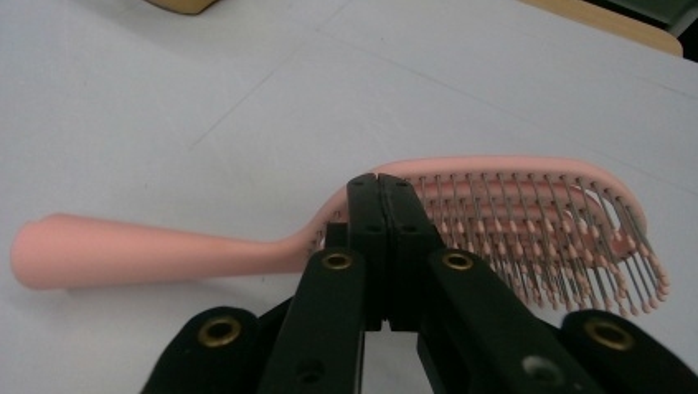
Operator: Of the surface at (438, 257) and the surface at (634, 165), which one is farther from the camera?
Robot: the surface at (634, 165)
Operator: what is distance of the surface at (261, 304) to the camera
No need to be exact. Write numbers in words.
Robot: fifteen centimetres
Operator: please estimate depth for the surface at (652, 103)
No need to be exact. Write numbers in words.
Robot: twenty-seven centimetres
